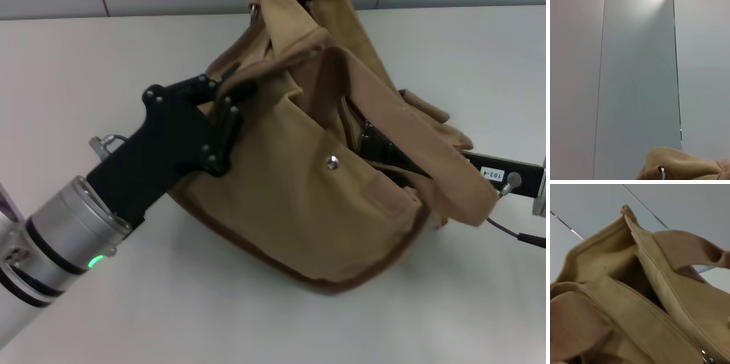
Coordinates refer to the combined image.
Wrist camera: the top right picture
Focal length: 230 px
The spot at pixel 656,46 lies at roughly 72.1 centimeters from the camera.
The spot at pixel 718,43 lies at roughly 71.0 centimeters from the camera.
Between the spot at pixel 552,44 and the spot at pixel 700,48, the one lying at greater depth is the spot at pixel 700,48.
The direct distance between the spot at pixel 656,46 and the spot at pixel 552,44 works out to 31.8 centimeters.
